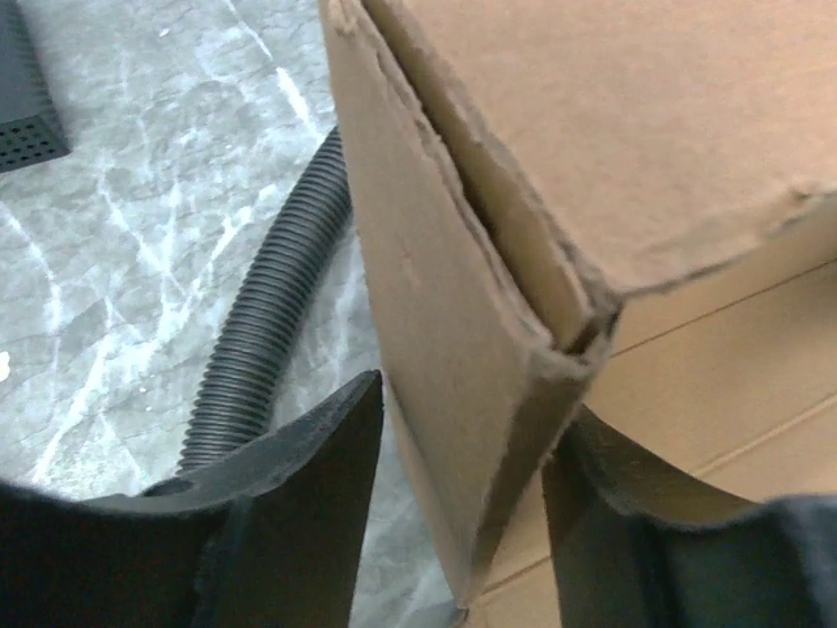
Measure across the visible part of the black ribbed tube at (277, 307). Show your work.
Actual size: about 2.5 cm
Opposite edges: (238, 292), (303, 317)
Size in the image = sqrt((303 - 238)^2 + (317 - 292)^2) = 70 px
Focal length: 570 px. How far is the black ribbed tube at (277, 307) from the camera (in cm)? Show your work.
Distance = focal length * actual size / size in the image = 570 * 2.5 / 70 = 20.4 cm
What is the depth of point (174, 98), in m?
0.255
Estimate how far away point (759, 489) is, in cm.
21.9
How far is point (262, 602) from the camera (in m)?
0.069
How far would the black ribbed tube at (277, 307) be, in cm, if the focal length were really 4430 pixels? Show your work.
Distance = focal length * actual size / size in the image = 4430 * 2.5 / 70 = 158.2 cm
